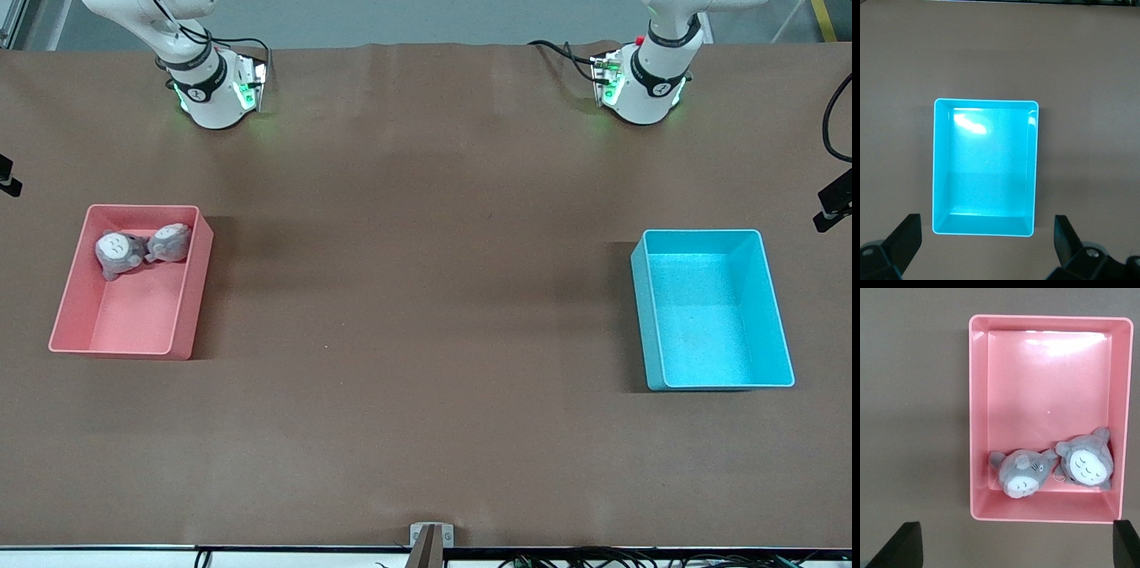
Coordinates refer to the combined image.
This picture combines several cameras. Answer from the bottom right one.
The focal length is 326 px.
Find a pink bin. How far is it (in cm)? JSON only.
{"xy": [1050, 427], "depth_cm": 59.6}
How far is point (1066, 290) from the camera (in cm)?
56.1
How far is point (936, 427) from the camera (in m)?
0.601
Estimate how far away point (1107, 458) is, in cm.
53.8
